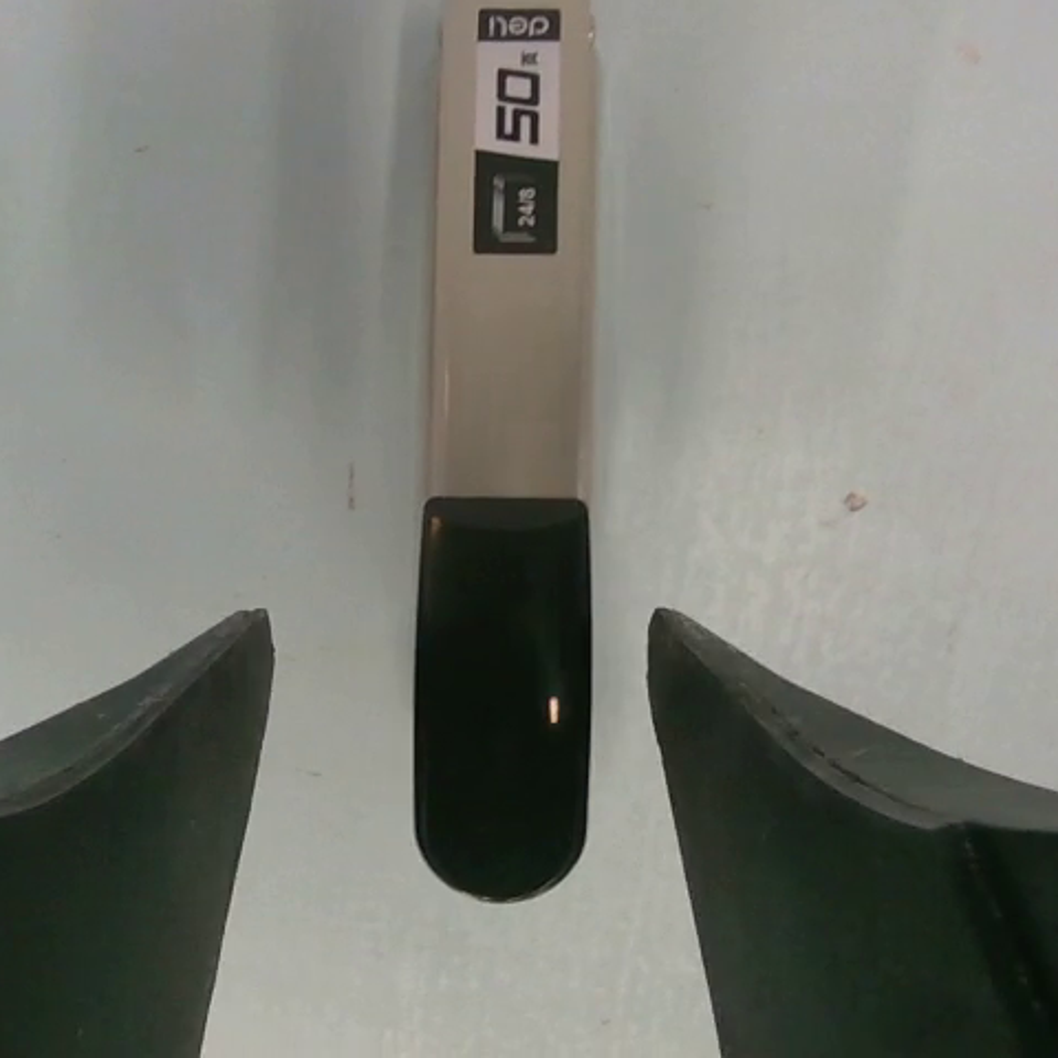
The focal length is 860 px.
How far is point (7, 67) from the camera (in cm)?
17.6
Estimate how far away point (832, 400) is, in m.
0.173
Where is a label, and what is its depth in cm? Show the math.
Position in the image: (521, 42)
Opposite edges: (474, 130), (558, 132)
Span in the image = sqrt((558 - 474)^2 + (132 - 130)^2) = 84 px
Physical span ≈ 1.3 cm
Distance from the camera = focal length * physical span / span in the image = 860 * 1.3 / 84 = 13.3 cm
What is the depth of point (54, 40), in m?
0.175
